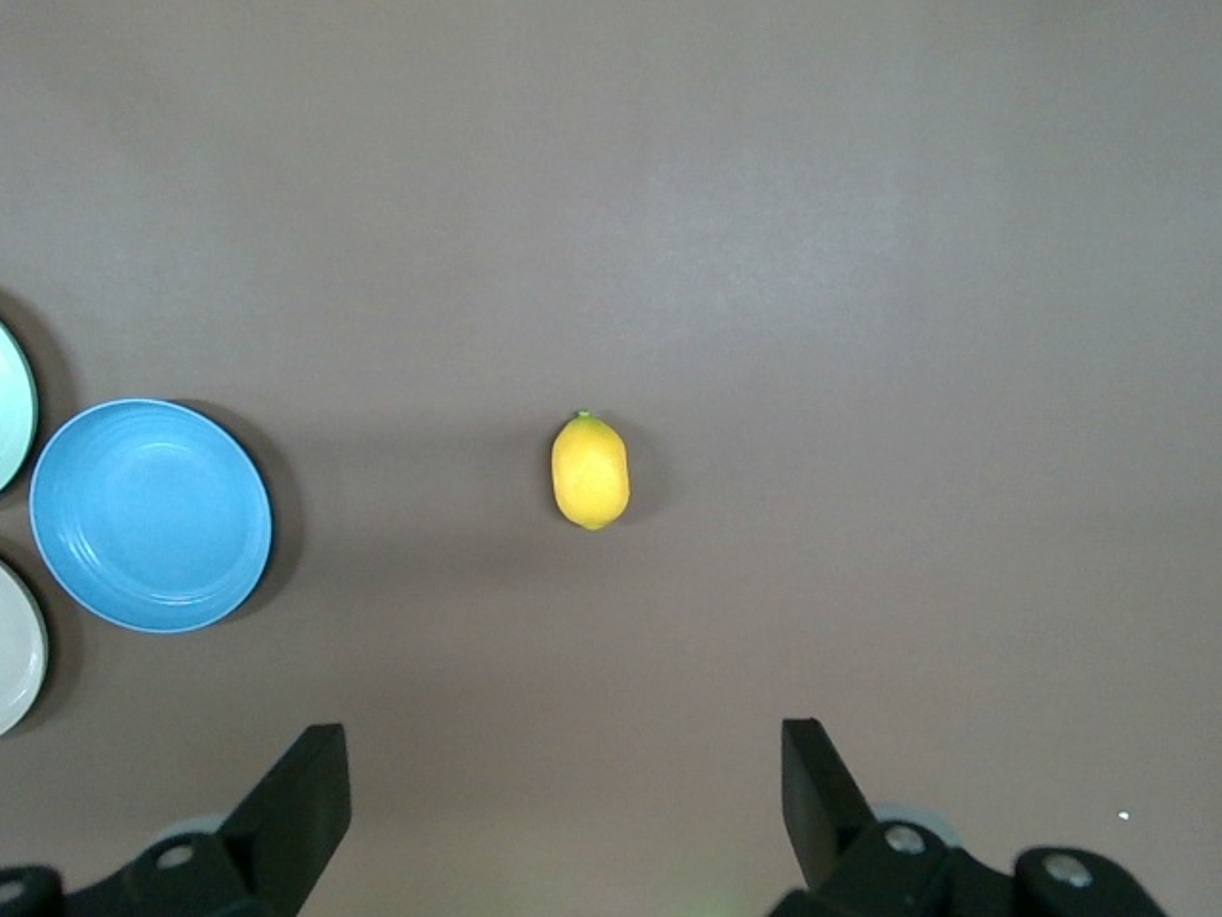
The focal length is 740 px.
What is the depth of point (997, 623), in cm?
63.1
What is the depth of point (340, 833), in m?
0.14
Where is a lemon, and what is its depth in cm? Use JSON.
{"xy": [587, 449], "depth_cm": 55.4}
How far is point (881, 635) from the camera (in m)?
0.64
